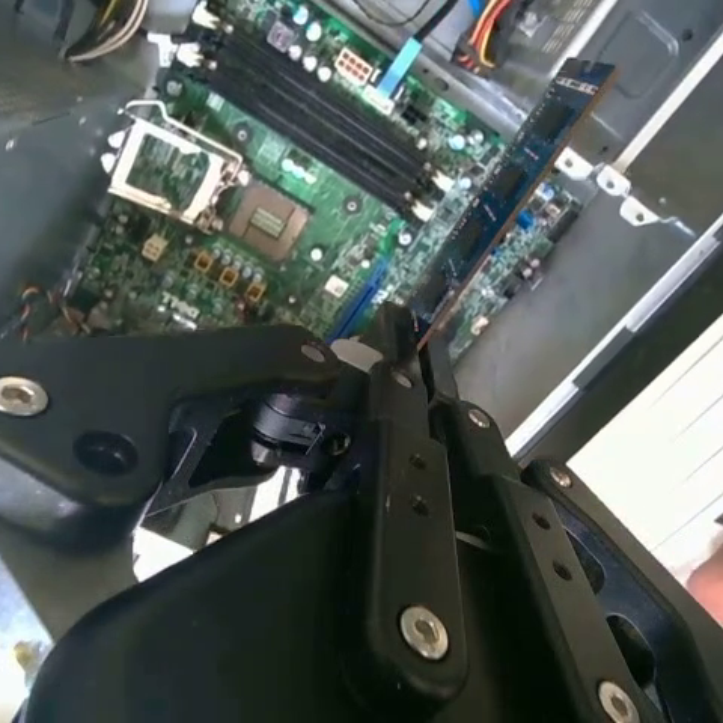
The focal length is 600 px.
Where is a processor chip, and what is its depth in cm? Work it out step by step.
Pixel: (270, 222)
Edge pixels: (240, 204), (297, 238)
Apparent size = √((297 - 240)² + (238 - 204)²) = 66 px
Actual size ≈ 4.0 cm
Depth = focal length · actual size / apparent size = 600 · 4.0 / 66 = 36.4 cm
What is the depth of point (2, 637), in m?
0.065
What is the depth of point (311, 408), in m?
0.107
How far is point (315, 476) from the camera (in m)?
0.113
